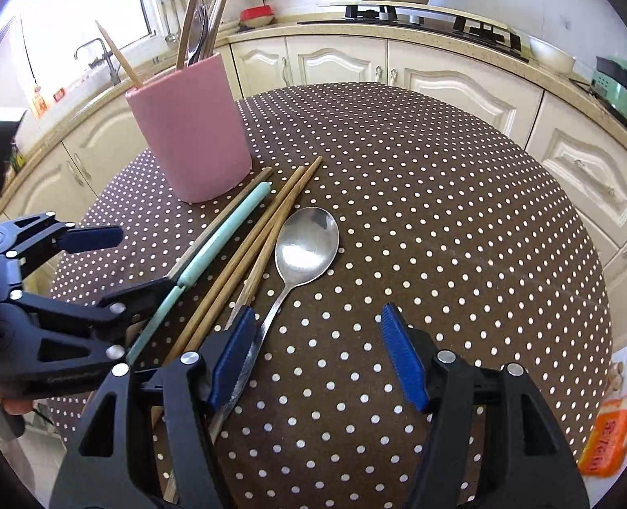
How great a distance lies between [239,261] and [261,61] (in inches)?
40.98

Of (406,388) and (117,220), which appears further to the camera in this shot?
(117,220)

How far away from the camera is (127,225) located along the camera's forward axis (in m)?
0.193

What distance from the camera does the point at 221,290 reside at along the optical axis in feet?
0.470

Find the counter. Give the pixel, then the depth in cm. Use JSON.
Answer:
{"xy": [460, 222], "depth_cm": 15.6}

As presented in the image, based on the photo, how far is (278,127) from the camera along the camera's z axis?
25.6 centimetres

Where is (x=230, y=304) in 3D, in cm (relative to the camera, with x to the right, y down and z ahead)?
(-4.8, 2.9, 13.9)

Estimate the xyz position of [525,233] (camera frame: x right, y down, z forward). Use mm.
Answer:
(163, -15, 142)

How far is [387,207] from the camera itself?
16.9cm

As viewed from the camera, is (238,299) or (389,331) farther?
(238,299)

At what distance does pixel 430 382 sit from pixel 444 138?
0.243 m

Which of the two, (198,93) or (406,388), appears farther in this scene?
(198,93)

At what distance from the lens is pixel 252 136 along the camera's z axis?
0.251 metres

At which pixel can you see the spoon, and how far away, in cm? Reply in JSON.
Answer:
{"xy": [304, 244], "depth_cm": 14.9}

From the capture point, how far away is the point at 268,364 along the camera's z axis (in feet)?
0.385

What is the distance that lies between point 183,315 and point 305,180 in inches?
5.12

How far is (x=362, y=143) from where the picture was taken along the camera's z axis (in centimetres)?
21.8

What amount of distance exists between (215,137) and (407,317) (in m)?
0.175

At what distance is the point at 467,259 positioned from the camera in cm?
13.8
